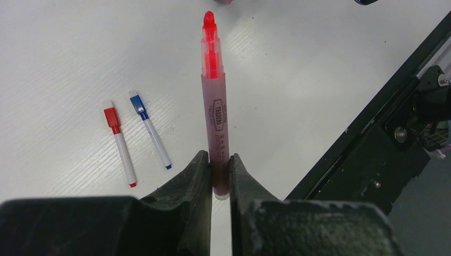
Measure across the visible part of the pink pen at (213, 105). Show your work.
True size ≈ 1.0 cm
Edges: (204, 106), (226, 104)
Size in the image = √((226 - 204)² + (106 - 104)²) = 22 px
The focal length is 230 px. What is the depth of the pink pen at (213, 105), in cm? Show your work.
Depth = focal length × true size / size in the image = 230 × 1.0 / 22 = 10.5 cm
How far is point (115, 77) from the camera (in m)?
0.303
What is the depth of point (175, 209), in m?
0.054
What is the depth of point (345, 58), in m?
0.411
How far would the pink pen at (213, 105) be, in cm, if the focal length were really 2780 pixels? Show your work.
Depth = focal length × true size / size in the image = 2780 × 1.0 / 22 = 126.4 cm
